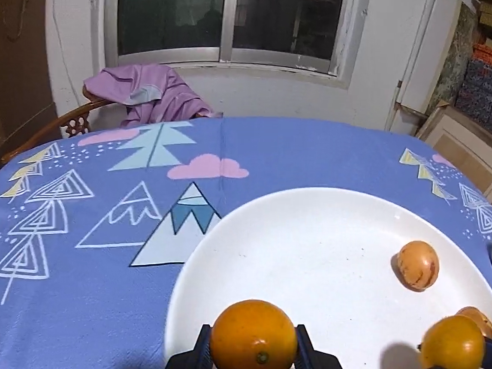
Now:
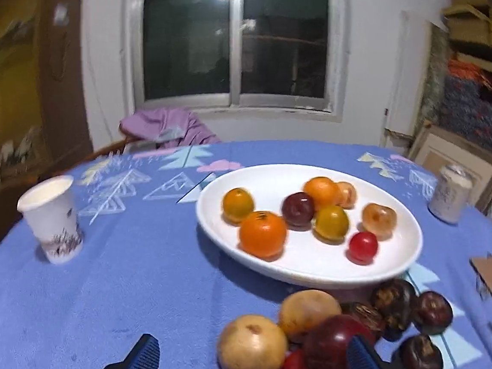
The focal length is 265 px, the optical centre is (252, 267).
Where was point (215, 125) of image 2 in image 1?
[200, 83]
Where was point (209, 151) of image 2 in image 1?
[190, 135]
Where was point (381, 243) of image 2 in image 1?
hidden
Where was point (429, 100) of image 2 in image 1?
[447, 79]
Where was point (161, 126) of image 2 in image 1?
[133, 86]
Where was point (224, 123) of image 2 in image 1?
[211, 81]
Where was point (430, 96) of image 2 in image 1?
[449, 76]
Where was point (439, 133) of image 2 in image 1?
[455, 116]
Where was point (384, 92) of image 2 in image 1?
[400, 63]
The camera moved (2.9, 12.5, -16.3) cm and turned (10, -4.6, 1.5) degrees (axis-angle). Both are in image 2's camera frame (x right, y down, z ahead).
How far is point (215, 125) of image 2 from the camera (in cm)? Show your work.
Match in image 1: (200, 83)
Lens distortion: too large to triangulate
Estimated depth ≈ 124.2 cm
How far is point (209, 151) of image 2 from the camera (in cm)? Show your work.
Match in image 1: (190, 135)
Lens distortion: too large to triangulate
Estimated depth ≈ 51.0 cm
